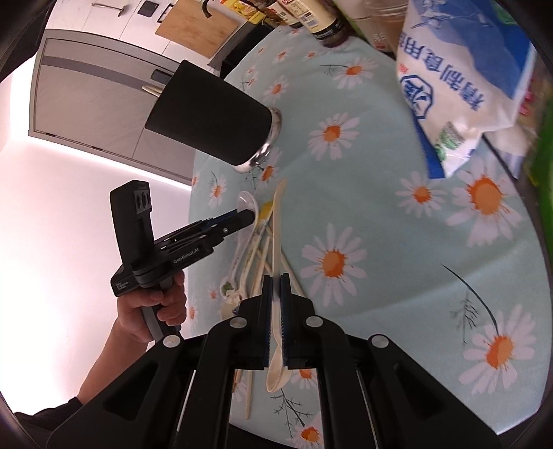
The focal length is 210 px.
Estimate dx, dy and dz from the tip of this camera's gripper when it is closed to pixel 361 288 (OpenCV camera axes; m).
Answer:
(0.065, 0.008, 0.019)

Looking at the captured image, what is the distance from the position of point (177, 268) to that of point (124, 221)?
0.236 ft

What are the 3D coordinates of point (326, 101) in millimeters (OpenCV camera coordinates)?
(63, -153, 217)

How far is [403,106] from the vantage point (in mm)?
143

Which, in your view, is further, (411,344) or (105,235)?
(105,235)

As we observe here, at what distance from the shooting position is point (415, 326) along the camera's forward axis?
109 millimetres

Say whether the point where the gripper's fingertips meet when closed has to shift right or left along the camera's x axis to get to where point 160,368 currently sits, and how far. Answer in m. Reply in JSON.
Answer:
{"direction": "left", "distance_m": 0.038}

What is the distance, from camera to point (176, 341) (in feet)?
0.217

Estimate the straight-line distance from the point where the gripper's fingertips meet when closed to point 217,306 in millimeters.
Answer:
193

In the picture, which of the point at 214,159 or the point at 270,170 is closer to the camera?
the point at 270,170

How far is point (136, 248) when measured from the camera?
178mm

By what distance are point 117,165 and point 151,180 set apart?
1.118 feet

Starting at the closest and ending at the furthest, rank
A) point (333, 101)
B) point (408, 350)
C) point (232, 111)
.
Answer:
point (408, 350) → point (333, 101) → point (232, 111)

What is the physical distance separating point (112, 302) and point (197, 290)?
120.0 centimetres

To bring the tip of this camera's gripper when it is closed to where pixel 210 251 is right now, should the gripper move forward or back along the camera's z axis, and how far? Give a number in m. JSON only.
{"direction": "forward", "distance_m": 0.069}

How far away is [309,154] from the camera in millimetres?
219

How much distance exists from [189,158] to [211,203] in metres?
1.335

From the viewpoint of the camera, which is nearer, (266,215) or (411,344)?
(411,344)

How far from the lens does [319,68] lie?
239 mm

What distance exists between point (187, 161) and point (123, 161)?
21.51 inches

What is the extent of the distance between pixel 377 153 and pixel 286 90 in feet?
0.696

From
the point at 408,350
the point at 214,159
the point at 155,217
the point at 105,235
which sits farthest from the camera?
the point at 155,217

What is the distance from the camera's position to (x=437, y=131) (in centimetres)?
10.4

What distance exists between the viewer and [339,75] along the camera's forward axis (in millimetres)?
207

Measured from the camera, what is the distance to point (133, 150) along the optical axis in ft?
4.134

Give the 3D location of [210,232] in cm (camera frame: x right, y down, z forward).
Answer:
(-6.6, 0.3, 21.4)

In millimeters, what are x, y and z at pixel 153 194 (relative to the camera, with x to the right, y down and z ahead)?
(-973, -280, 1498)
